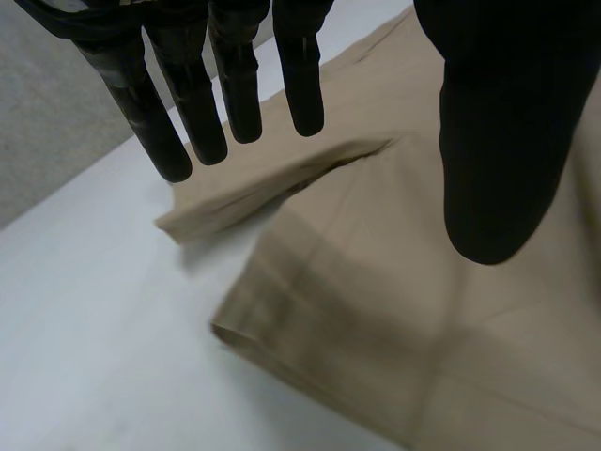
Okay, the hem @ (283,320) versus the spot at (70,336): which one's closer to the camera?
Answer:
It's the hem @ (283,320).
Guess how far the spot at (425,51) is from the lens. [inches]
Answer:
16.4 inches.
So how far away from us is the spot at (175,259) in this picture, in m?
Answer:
Roughly 0.340 meters from the viewpoint.
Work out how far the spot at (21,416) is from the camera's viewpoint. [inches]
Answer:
I'd say 10.7 inches.
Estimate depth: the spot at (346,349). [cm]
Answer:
20.6 centimeters, roughly.
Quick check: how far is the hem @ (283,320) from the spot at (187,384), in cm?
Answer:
It comes to 7.5 centimeters.
